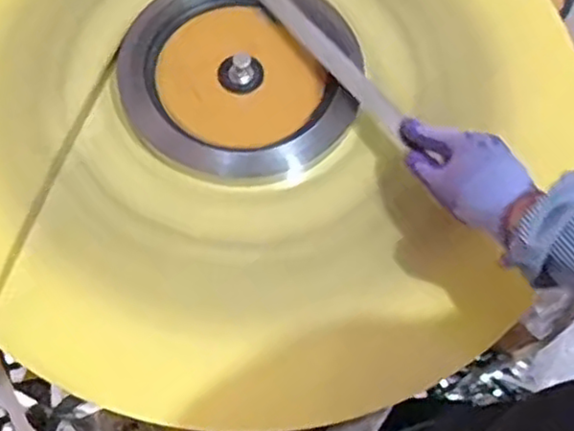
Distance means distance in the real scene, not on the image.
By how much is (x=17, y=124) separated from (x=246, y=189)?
26.1 cm

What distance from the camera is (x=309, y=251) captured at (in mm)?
645

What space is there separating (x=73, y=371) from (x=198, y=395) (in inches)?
4.61

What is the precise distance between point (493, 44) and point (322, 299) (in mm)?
361

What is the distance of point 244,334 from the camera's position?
0.629 m

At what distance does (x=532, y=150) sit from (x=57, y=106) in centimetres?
51.7

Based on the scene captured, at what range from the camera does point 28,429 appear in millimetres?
564

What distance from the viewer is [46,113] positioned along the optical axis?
71.7 cm

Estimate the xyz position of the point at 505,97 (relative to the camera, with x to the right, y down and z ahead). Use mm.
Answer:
(235, -127, 771)

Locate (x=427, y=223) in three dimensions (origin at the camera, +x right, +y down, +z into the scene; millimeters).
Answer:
(139, 10, 695)

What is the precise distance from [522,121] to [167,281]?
424mm

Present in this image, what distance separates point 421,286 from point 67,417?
1.202 ft

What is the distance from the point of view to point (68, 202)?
2.149 ft

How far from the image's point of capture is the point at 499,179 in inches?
23.88

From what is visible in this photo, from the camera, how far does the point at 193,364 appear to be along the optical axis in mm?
615

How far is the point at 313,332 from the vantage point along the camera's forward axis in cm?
63.8

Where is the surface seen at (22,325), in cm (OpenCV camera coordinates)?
(-24.7, 10.3, 60.0)

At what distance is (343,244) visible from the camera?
655mm
